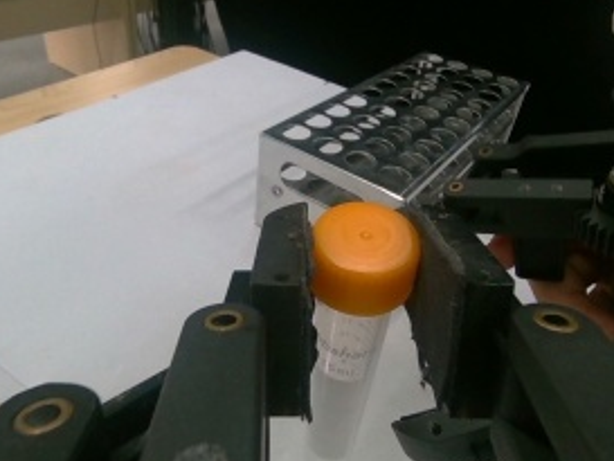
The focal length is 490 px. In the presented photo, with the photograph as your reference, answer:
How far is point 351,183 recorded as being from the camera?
0.923ft

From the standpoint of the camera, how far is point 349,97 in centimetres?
36.2

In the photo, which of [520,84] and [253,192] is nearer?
[253,192]

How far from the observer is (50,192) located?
353mm

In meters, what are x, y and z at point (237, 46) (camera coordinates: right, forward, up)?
(-0.213, 1.498, 0.563)

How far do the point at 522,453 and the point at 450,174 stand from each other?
0.880 feet

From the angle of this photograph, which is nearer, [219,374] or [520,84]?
[219,374]

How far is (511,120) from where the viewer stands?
421 millimetres

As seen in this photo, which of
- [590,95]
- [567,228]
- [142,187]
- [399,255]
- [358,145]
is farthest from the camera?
[590,95]

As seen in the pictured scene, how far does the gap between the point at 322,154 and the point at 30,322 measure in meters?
0.189

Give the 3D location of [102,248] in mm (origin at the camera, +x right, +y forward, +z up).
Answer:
(-132, 315, -12)

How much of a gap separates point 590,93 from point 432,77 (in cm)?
59.5

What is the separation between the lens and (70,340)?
25.8cm

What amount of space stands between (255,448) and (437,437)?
87mm

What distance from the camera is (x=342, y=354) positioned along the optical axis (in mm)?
111

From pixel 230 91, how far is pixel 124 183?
0.638 feet

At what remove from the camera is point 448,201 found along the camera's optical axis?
7.16 inches

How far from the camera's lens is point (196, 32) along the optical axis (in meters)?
1.508

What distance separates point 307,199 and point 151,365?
0.133 metres

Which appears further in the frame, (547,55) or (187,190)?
(547,55)

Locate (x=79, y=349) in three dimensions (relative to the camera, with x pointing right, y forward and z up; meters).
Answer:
(-0.119, 0.254, -0.062)

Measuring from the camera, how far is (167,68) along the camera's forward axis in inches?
23.25

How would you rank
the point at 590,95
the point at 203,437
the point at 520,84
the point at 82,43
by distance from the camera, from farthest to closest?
the point at 82,43
the point at 590,95
the point at 520,84
the point at 203,437
